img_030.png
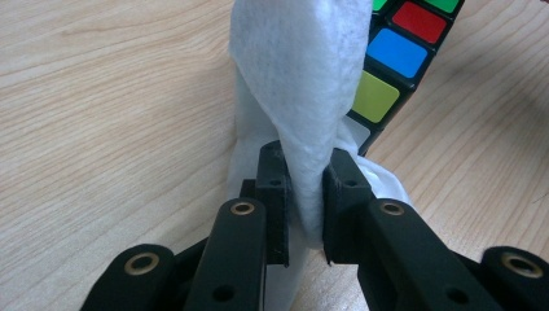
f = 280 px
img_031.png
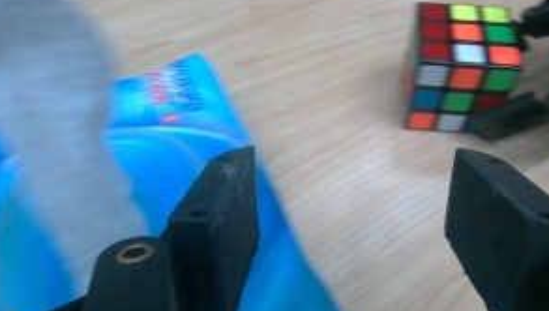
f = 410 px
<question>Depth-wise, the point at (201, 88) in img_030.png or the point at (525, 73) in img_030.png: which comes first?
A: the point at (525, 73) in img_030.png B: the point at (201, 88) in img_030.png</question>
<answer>B</answer>
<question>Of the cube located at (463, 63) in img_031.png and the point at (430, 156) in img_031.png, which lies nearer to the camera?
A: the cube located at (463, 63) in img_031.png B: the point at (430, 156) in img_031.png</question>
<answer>A</answer>
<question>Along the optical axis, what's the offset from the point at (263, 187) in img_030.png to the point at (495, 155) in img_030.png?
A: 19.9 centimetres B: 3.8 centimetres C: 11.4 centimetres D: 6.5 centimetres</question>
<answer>D</answer>
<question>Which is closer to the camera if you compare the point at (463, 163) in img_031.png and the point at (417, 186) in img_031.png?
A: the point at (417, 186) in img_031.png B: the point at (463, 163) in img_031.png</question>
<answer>B</answer>
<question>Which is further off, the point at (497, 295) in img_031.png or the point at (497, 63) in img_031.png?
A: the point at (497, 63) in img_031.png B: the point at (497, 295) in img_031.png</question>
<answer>A</answer>
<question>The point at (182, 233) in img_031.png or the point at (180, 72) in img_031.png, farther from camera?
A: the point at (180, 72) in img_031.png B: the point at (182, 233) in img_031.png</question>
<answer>A</answer>
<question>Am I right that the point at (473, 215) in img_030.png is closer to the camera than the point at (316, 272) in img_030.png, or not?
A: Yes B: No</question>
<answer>B</answer>
